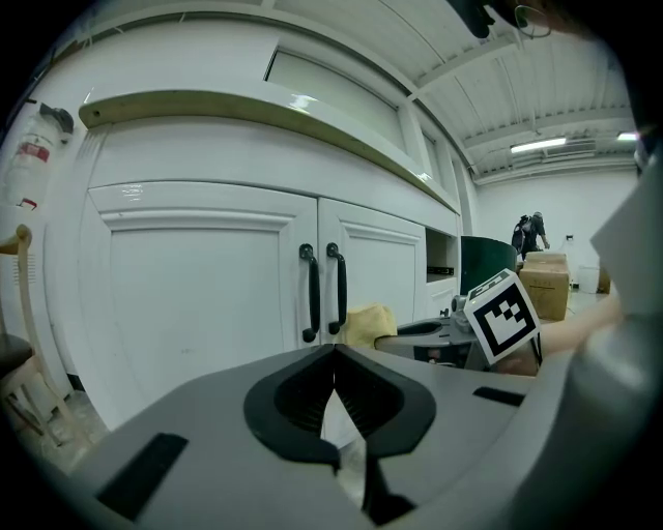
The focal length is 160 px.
> Along the viewing direction, how far away is point (462,329)?
1. 14.0 cm
2. 6.6 cm
1
> Along the viewing direction, how far away is point (413,347)?
1. 16.0 cm
2. 2.2 cm
3. 8.2 cm
4. 4.2 cm
1
> Along the viewing direction, how far away is point (433,215)?
1. 38.6 cm
2. 22.1 cm
1
> Along the viewing direction, how far away is the handles at (315,291)?
1. 62.0 cm
2. 17.4 cm
3. 117.0 cm
4. 32.8 cm
2
> Along the viewing direction, how far away is point (271,206)?
1. 95.5 cm
2. 53.7 cm
3. 16.9 cm
4. 30.2 cm
3
> Along the viewing direction, how far away is point (237,134)?
1. 25.3 cm
2. 46.0 cm
3. 13.9 cm
3
> Find the real distance, not the image one, between point (271,206) and the handles at (315,291).
1. 16.2 cm
2. 11.1 cm
2
